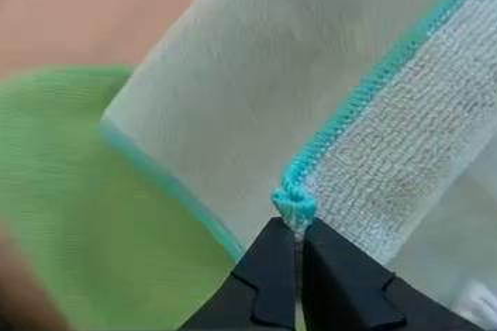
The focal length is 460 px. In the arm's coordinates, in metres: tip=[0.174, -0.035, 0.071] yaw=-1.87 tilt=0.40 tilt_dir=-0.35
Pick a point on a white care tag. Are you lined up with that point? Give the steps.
White care tag: at (479, 307)
Spot straight below the gripper: (271, 218)
Error right in the picture ≈ 0.082 m
Error up in the picture ≈ -0.035 m
Picture right, in the arm's axes = (cos(yaw), sin(yaw)) = (cos(-1.87), sin(-1.87)) = (-0.295, -0.956)
Picture up, in the arm's axes = (-sin(yaw), cos(yaw)) = (0.956, -0.295)
Move = error right × picture right + error up × picture up = 0.082 × (-0.295, -0.956) + (-0.035) × (0.956, -0.295) = (-0.058, -0.068) m
Target = tip + move = (0.174, -0.035) + (-0.058, -0.068) = (0.116, -0.103) m
Length of the move = √((-0.058)² + (-0.068)²) = 0.089 m
Lined up (within 0.02 m)? 0.089 ≥ 0.02, so no
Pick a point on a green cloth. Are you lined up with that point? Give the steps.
Green cloth: at (131, 264)
Spot straight below the gripper: (271, 218)
Error right in the picture ≈ -0.059 m
Error up in the picture ≈ -0.019 m
Picture right, in the arm's axes = (cos(yaw), sin(yaw)) = (cos(-1.87), sin(-1.87)) = (-0.295, -0.956)
Picture up, in the arm's axes = (-sin(yaw), cos(yaw)) = (0.956, -0.295)
Move = error right × picture right + error up × picture up = -0.059 × (-0.295, -0.956) + (-0.019) × (0.956, -0.295) = (-0.001, 0.062) m
Target = tip + move = (0.174, -0.035) + (-0.001, 0.062) = (0.173, 0.027) m
Length of the move = √((-0.001)² + 0.062²) = 0.062 m
Lined up (within 0.02 m)? 0.062 ≥ 0.02, so no
